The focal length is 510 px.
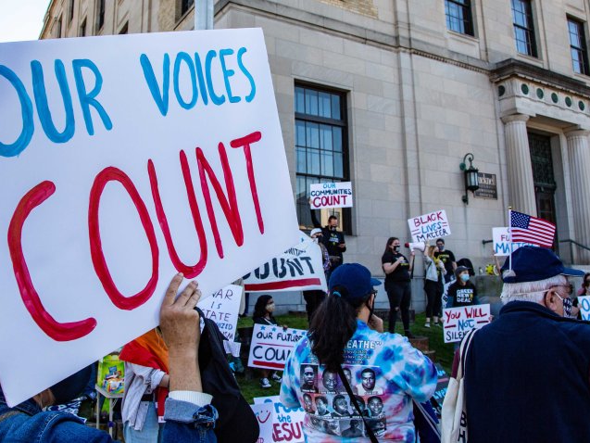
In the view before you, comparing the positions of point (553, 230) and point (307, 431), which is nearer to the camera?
point (307, 431)

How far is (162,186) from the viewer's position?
1.59 m

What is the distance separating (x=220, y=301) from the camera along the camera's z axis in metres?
6.19

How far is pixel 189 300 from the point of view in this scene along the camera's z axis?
1.51 meters

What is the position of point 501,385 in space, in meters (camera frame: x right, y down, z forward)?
(0.88, 0.70, 2.22)

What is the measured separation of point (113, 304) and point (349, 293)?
4.89 feet

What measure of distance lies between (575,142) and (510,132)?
10.3 feet

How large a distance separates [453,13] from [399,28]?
107 inches

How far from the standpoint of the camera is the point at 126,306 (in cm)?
143

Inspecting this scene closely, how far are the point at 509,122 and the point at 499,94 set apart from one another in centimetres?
96

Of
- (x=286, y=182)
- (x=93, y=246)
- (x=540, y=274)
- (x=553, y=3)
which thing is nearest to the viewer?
(x=93, y=246)

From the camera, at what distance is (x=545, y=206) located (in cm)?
1681

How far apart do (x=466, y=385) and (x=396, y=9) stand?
45.0 feet

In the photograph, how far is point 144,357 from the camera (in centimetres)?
313

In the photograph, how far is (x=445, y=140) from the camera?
46.8ft

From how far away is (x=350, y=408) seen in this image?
2.47 meters

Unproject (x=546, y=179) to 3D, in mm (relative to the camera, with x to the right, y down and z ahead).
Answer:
(8159, -1373, 17052)

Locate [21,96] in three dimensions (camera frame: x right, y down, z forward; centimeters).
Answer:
(-75, -34, 139)

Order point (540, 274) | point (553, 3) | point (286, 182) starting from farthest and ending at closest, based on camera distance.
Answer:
point (553, 3) → point (540, 274) → point (286, 182)

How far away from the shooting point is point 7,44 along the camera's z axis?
135cm

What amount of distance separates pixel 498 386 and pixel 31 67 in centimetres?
213

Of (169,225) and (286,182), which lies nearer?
(169,225)

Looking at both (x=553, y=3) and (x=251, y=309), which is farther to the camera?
(x=553, y=3)
